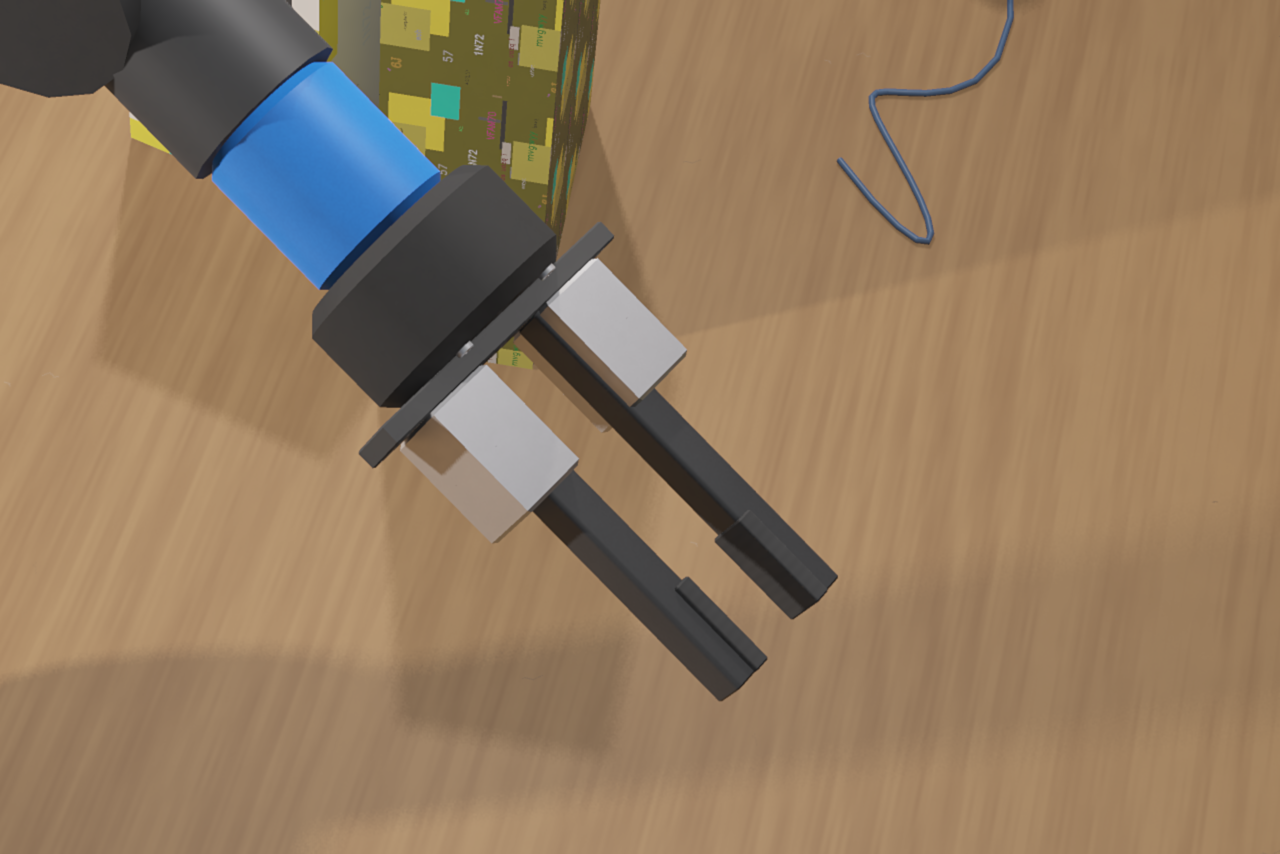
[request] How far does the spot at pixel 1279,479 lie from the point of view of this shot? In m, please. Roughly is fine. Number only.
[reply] 1.3
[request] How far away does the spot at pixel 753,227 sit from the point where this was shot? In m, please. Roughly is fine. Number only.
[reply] 1.3
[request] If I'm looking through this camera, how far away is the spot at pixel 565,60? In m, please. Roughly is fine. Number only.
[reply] 1.2
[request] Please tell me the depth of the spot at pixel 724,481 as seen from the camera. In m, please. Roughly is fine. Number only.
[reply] 0.8
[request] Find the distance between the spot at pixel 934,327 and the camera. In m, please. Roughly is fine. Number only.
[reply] 1.3
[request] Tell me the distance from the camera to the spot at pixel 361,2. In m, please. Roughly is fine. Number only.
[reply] 1.3
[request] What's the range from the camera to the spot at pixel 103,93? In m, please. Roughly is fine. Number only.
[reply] 1.3
